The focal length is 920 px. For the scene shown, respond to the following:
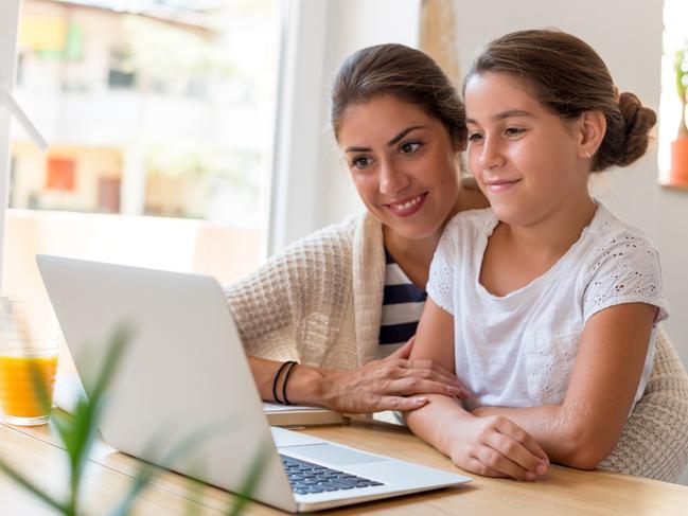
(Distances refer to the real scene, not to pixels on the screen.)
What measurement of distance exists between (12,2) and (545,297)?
112 centimetres

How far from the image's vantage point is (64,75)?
1.87m

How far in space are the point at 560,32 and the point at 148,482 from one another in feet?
3.95

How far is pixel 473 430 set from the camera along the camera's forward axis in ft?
3.42

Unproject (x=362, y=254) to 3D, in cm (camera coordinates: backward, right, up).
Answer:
(-158, 3, 1)

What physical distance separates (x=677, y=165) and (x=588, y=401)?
166 centimetres

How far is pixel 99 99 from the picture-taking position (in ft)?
6.38

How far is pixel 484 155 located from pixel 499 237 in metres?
0.19

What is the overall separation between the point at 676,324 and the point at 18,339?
6.14ft

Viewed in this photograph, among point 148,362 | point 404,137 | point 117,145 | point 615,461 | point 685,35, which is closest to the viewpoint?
point 148,362

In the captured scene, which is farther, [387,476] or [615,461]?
[615,461]

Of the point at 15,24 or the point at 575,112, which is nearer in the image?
the point at 575,112

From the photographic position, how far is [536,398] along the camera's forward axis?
50.9 inches

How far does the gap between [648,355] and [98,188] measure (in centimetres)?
119

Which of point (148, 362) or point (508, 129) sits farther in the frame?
point (508, 129)

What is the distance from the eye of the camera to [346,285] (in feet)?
5.22

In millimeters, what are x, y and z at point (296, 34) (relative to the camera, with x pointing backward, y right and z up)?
(-2182, -113, 530)

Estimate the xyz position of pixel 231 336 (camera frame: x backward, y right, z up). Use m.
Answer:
(-0.72, -0.09, -0.06)

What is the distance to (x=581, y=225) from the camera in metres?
1.30

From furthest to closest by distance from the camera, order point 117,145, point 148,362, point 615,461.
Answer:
point 117,145 → point 615,461 → point 148,362

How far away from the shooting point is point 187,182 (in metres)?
2.10

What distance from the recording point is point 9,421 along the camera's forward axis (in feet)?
3.79

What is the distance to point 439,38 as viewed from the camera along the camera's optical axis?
208cm
